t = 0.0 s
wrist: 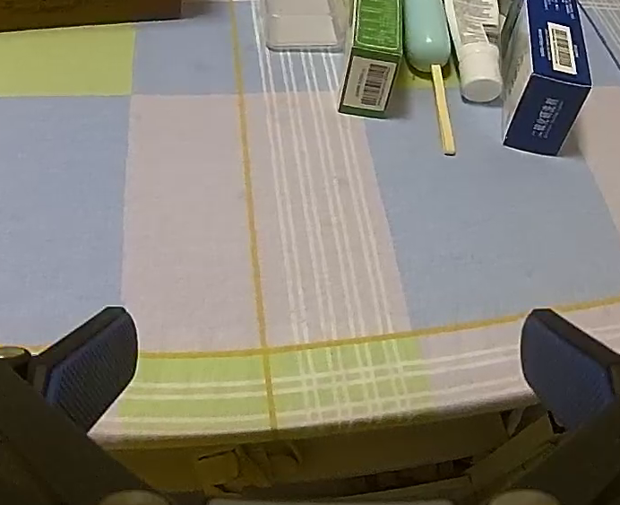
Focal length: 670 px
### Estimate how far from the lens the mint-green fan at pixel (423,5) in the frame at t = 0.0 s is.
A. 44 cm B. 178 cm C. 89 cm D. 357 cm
A.

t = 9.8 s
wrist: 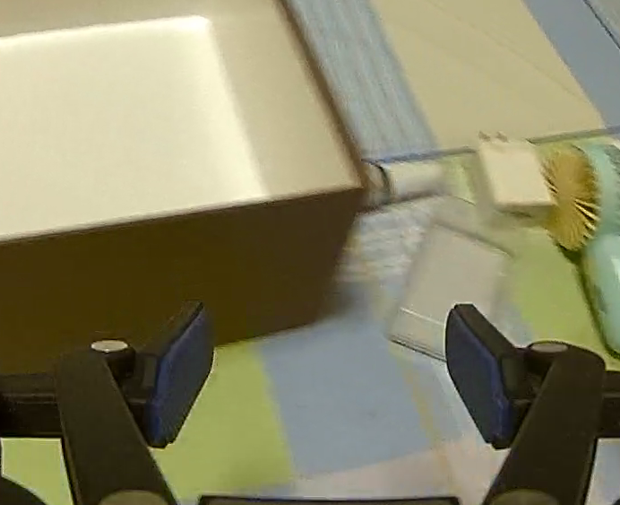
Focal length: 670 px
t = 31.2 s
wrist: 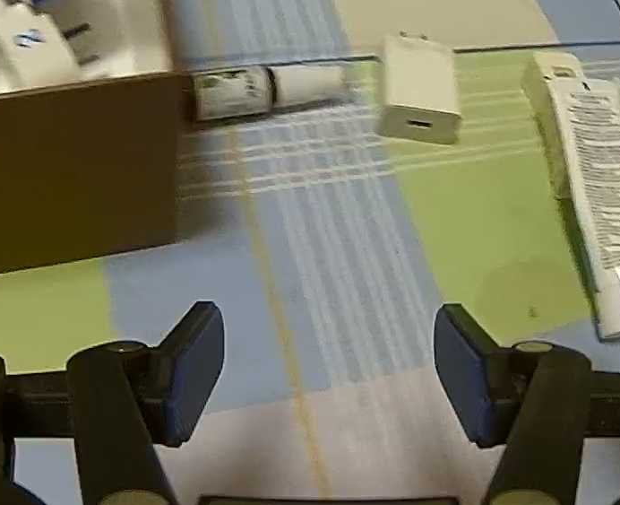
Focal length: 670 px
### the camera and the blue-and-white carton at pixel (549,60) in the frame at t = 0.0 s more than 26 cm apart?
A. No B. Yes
B.

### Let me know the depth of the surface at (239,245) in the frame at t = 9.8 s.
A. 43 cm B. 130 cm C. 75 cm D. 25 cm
D.

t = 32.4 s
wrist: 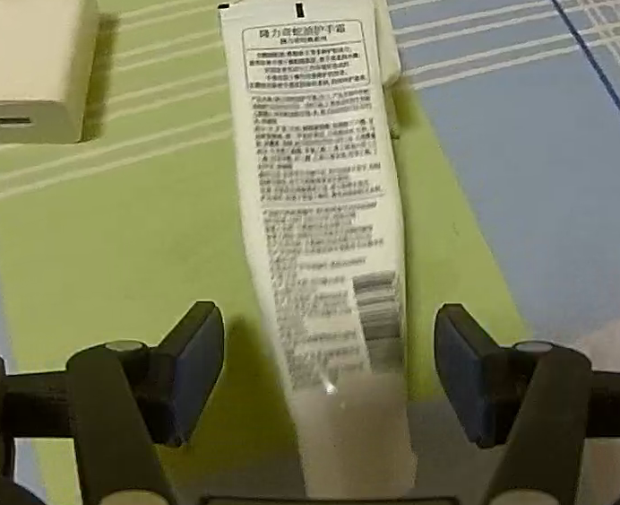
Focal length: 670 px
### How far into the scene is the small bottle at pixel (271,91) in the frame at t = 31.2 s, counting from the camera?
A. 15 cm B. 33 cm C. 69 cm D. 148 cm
B.

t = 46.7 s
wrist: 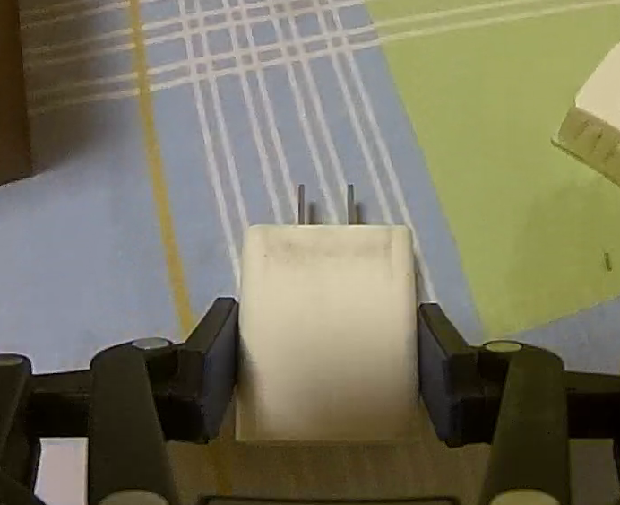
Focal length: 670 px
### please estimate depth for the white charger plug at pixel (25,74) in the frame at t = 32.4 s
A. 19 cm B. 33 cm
A.

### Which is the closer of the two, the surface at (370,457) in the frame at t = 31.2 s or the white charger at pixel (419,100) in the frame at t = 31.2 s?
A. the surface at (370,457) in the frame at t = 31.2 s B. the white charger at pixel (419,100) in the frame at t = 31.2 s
A.

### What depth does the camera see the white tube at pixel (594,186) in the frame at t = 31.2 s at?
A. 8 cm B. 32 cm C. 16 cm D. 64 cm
B.

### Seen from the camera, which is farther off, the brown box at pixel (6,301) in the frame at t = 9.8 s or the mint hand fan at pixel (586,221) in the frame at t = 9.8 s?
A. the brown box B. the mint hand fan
B.

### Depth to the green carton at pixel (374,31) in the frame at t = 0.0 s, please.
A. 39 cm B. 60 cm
A.

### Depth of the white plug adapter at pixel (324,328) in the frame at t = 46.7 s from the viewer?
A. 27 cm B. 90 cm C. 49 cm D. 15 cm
D.

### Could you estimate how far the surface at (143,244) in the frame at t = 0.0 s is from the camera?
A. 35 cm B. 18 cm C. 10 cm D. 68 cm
A.

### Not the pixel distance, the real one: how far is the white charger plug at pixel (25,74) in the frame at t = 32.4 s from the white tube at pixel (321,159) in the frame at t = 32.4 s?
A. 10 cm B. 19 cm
A.

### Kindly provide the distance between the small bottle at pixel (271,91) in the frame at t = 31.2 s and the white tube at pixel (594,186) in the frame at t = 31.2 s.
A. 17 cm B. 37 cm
A.

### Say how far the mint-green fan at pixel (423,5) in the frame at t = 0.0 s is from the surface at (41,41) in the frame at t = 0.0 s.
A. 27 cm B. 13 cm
A.

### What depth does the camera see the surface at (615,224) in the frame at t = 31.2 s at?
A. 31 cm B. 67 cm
A.

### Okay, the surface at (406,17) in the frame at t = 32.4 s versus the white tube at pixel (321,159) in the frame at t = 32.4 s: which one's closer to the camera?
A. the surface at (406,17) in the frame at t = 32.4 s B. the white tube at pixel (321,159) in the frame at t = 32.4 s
B.

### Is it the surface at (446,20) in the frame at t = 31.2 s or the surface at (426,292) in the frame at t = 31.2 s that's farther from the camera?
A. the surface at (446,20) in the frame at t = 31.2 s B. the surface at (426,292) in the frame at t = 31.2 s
A.

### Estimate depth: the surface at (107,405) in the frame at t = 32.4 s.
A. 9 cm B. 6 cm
A.

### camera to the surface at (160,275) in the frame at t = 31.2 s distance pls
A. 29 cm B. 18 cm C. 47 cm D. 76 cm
A.

